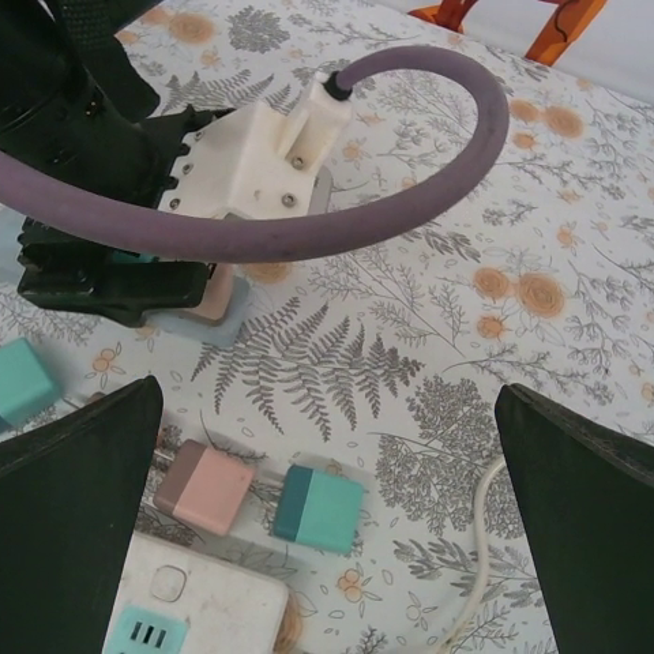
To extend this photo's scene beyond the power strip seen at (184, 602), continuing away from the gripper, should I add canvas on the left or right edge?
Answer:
Left.
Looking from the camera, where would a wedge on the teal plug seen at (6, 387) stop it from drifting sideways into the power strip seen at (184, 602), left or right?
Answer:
Right.
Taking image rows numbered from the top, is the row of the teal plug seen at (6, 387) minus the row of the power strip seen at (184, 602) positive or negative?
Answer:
Negative.
